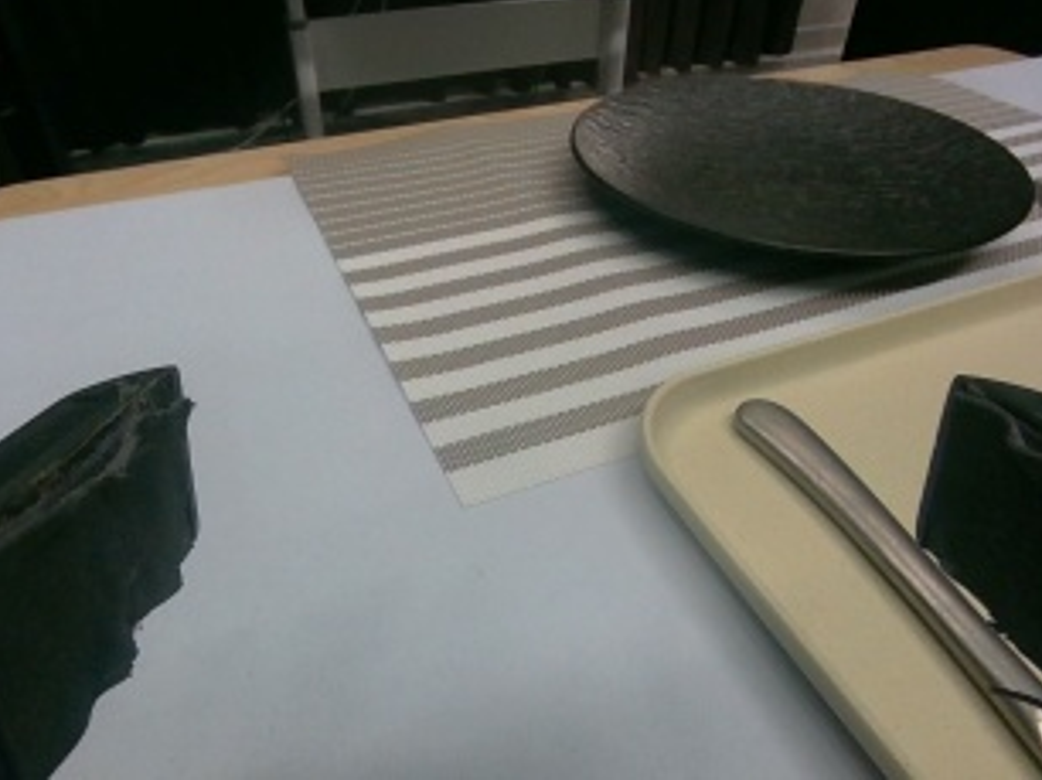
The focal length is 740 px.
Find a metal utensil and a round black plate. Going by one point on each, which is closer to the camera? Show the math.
Metal utensil: at (774, 430), depth ≈ 22.4 cm
Round black plate: at (825, 172), depth ≈ 36.8 cm
Compare the depths: 22.4 < 36.8
Answer: metal utensil
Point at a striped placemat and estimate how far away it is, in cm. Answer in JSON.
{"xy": [539, 308], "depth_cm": 28.9}
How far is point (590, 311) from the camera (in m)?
0.287
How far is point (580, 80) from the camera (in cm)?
226.6
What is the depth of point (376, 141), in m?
0.475
